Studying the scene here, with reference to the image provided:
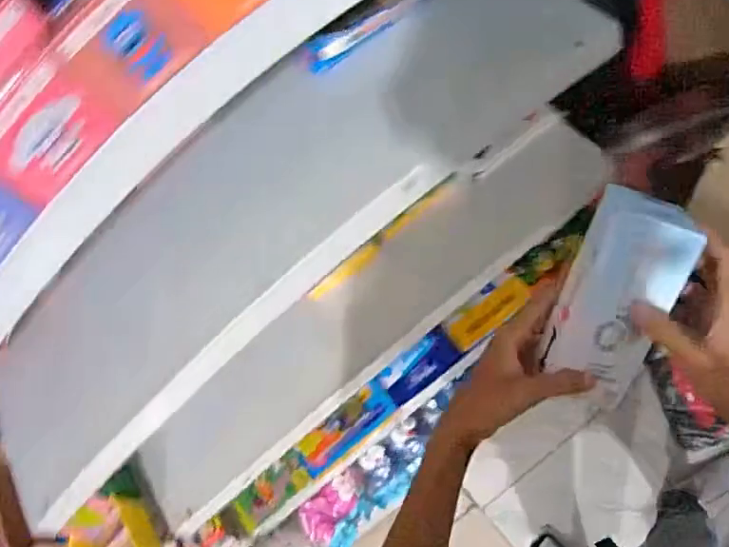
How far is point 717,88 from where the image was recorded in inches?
31.88

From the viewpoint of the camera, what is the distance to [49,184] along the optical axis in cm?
35.0

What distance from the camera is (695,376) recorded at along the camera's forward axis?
0.356 meters

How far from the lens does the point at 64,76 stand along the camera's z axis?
308 mm

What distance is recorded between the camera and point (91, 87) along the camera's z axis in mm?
323

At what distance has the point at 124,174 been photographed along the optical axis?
1.253ft

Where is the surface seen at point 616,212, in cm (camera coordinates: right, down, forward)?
(16.8, -4.3, 36.6)

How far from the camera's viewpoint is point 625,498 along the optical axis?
48.06 inches

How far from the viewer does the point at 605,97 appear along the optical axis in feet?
3.030

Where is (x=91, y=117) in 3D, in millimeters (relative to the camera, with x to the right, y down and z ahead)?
(-180, -98, 339)

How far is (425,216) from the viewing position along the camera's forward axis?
874 millimetres

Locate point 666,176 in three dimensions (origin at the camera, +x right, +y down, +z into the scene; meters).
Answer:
(0.531, -0.181, 0.938)
